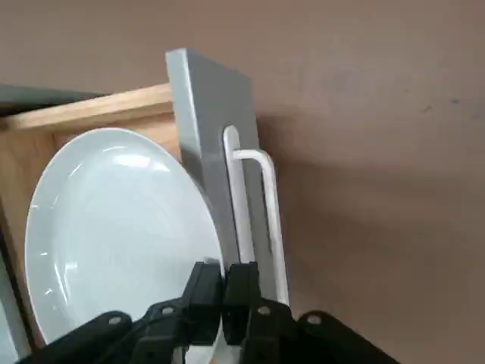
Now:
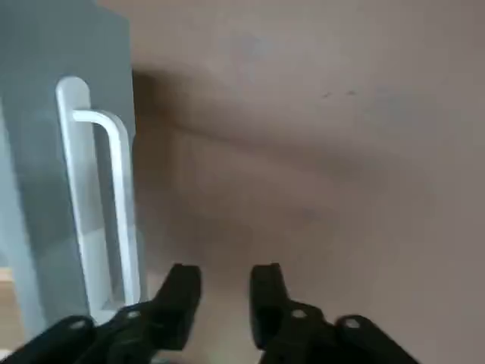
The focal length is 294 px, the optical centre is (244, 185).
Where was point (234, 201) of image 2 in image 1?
[342, 224]
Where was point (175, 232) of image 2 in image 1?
[285, 261]
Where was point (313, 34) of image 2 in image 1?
[402, 53]
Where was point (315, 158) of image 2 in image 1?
[423, 171]
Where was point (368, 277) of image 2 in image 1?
out of view
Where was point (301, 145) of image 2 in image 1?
[406, 160]
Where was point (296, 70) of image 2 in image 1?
[390, 90]
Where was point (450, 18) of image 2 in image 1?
out of view
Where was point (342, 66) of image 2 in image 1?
[439, 76]
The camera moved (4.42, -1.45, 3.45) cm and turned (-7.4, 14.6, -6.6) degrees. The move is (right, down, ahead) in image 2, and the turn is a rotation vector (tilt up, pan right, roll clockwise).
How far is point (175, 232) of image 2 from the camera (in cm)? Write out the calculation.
Match in image 1: (285, 261)
Lens distortion: small
With the camera's turn undone = (285, 261) rotated by (7.4, -14.6, 6.6) degrees = (203, 221)
Parallax in x = 203 - 175 = 28 px
Pixels from centre = 203 - 244 = -41 px
Depth = (focal length * move right - pixels from centre * move ahead) / parallax = (294 * 4.42 - (-41) * 3.45) / 28 = (1299.48 - (-141.45)) / 28 = 1440.93 / 28 = 51.5 cm
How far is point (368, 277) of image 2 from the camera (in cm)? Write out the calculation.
Match in image 1: out of view, so can't triangulate
Estimated depth: about 49.1 cm
